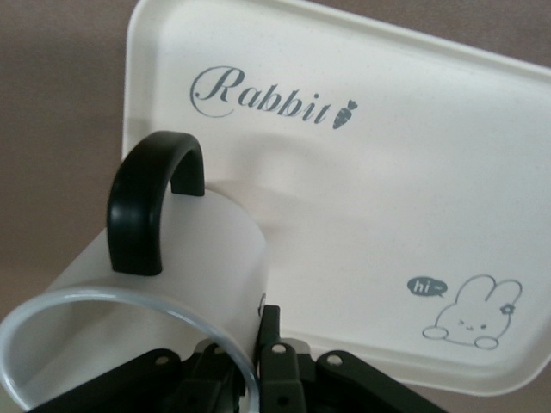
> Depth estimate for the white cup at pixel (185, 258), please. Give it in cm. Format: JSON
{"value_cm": 12.0}
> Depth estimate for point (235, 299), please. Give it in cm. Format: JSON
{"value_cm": 12.1}
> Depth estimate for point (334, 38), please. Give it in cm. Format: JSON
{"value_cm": 15.9}
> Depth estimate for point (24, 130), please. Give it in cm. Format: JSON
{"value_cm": 18.7}
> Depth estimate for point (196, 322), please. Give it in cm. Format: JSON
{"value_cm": 10.2}
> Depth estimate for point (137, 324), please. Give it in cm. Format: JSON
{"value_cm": 17.4}
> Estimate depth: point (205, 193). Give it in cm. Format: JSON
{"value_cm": 16.6}
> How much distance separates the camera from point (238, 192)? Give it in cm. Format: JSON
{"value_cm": 19.5}
